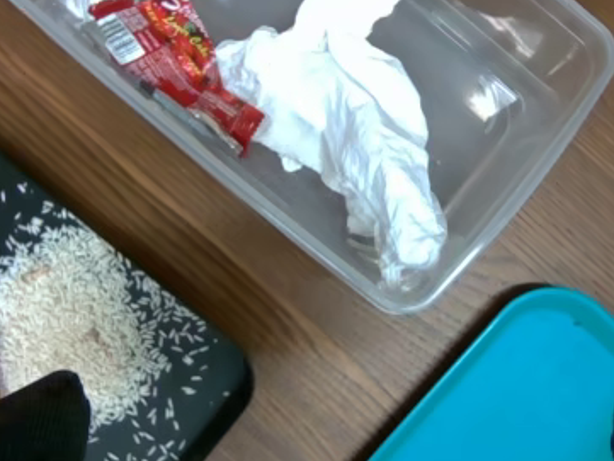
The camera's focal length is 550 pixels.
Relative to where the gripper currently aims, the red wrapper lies 13 cm left and 2 cm up.
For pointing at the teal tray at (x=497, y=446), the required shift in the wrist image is down.
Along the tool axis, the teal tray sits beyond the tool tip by 19 cm.
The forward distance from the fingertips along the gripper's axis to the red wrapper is 29 cm.
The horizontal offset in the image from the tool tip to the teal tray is 10 cm right.
